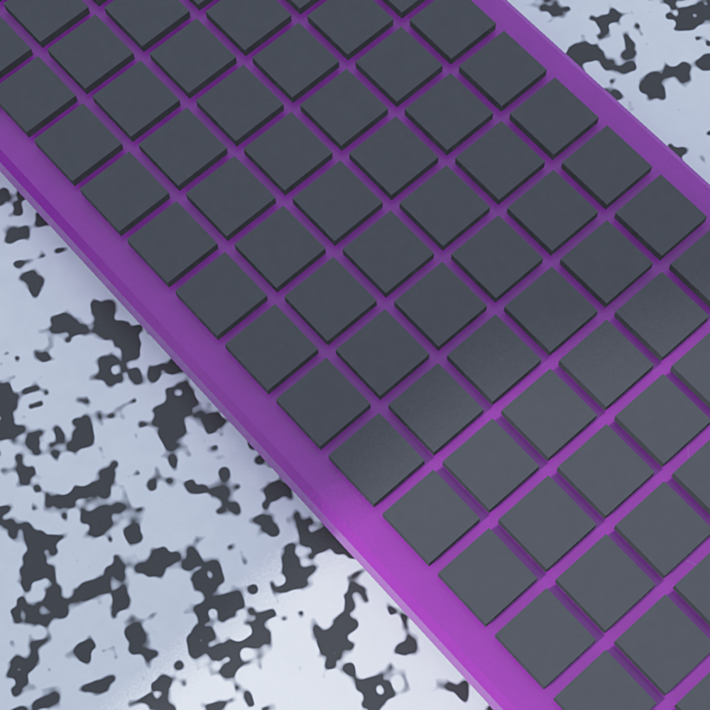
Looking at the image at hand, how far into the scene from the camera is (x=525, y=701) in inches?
14.67

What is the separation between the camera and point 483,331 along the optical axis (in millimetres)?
403

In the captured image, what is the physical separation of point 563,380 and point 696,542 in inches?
1.97

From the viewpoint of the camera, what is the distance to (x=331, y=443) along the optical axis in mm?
396

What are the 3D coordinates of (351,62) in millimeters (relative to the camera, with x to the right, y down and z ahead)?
(-1, -77, 435)

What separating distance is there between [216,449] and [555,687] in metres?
0.101

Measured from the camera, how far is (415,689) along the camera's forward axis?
388 millimetres

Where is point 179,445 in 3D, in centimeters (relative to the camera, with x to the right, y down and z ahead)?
(-4.3, 2.2, 41.1)

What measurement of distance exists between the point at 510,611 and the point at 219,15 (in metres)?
0.174

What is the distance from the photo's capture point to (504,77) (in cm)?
42.9

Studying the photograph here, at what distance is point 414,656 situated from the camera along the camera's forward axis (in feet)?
1.282

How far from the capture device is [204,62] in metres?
0.433

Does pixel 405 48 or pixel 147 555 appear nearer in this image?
pixel 147 555

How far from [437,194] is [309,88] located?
46mm

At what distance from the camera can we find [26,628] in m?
0.395

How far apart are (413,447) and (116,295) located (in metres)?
0.087

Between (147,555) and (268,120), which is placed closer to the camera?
(147,555)

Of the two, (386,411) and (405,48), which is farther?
(405,48)

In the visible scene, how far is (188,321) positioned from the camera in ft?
1.340

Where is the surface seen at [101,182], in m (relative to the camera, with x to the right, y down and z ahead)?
(-0.064, -0.043, 0.420)

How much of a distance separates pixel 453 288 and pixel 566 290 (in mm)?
28
